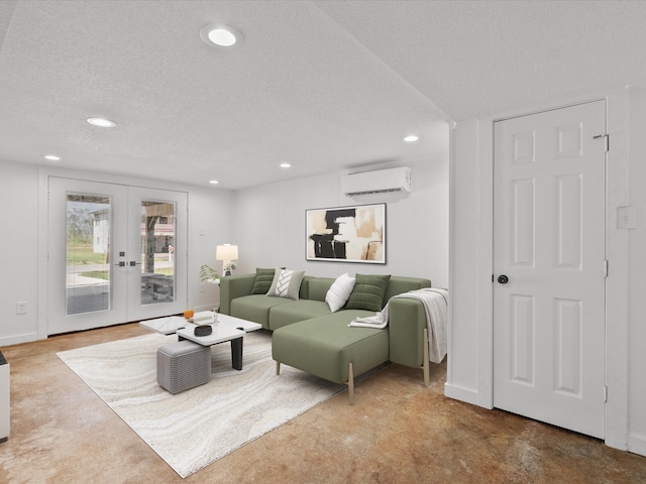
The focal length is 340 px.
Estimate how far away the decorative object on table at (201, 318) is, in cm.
355.1
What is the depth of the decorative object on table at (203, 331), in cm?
312.9
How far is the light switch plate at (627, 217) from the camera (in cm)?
201.2
